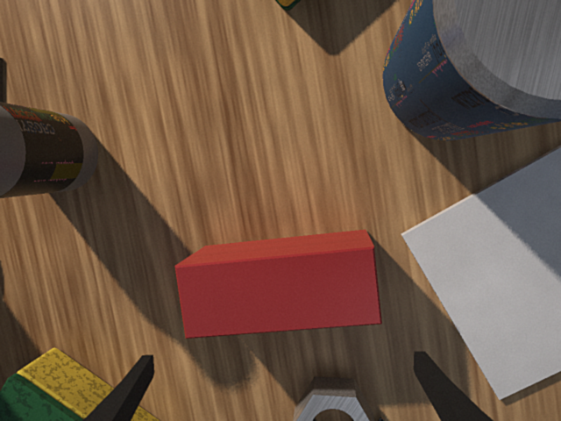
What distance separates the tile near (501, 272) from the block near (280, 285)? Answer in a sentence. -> The block near (280, 285) lies at a distance from the tile near (501, 272) of about 4.7 inches.
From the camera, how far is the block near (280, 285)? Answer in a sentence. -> The block near (280, 285) lies at roughly 7.7 inches from the camera.
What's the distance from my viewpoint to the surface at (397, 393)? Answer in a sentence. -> The surface at (397, 393) has a depth from the camera of 9.7 inches.
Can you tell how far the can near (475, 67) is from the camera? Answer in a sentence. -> The can near (475, 67) sits 4.4 inches from the camera.
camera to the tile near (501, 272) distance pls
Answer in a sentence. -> From the lens, the tile near (501, 272) is about 9.0 inches away.
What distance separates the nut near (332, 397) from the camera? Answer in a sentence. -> The image puts the nut near (332, 397) at a depth of 9.0 inches.
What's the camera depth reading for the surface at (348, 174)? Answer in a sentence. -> From the viewpoint of this photo, the surface at (348, 174) is 9.3 inches away.
